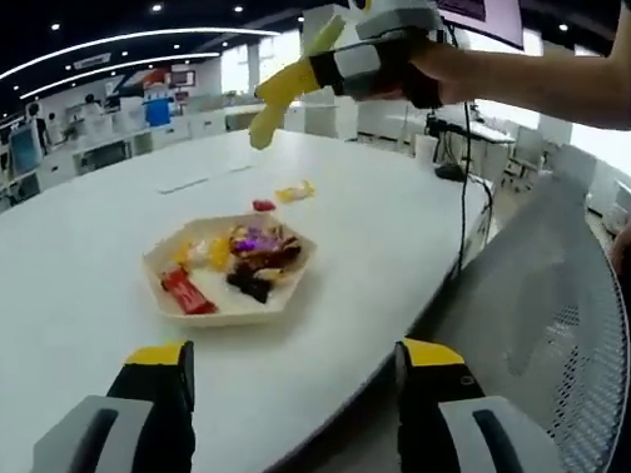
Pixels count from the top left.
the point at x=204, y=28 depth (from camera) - 3.559 meters
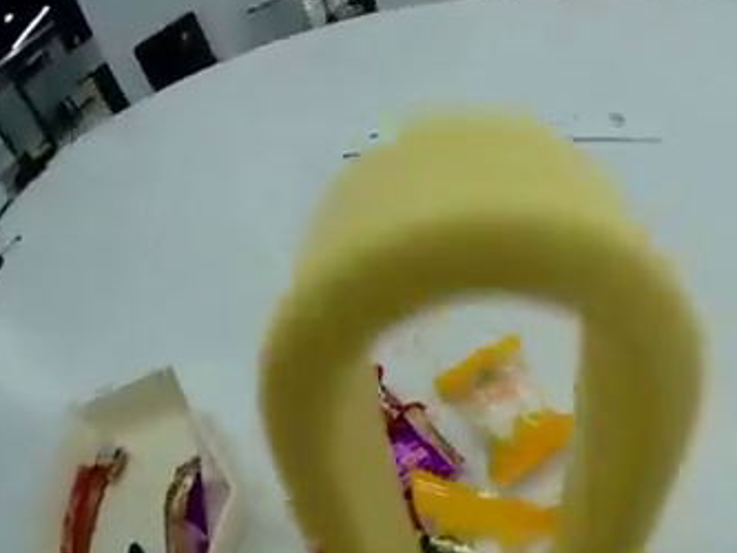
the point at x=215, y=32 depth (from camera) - 2.407 meters
